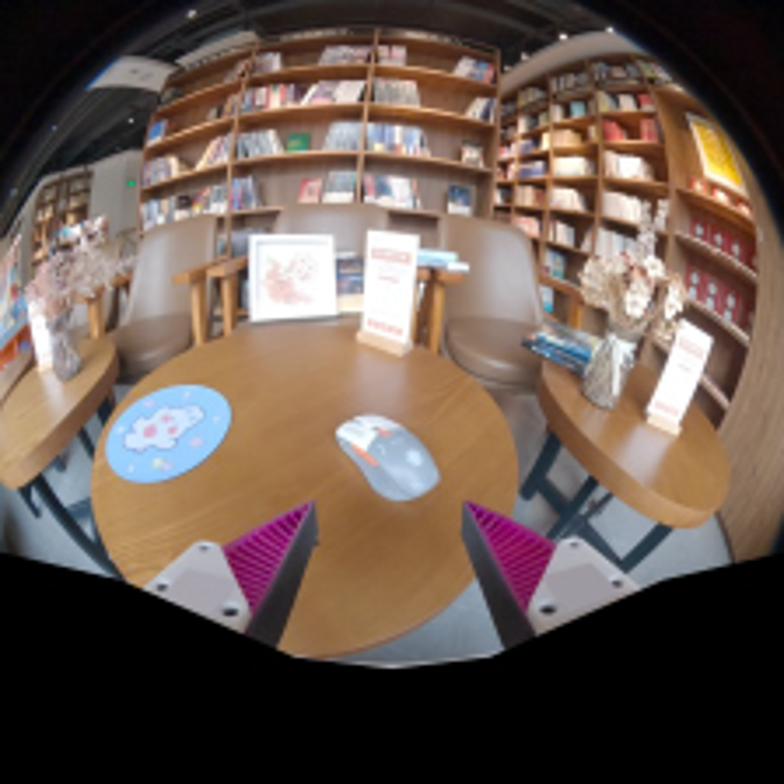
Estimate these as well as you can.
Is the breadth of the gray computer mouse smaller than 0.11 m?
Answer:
yes
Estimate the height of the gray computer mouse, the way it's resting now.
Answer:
0.037 m
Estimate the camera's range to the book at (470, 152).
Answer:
1.512 m
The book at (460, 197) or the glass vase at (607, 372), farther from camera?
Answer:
the book
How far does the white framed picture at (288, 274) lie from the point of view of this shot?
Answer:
0.901 m
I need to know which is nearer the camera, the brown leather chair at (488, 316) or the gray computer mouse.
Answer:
the gray computer mouse
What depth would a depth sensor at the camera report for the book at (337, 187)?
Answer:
1.583 m
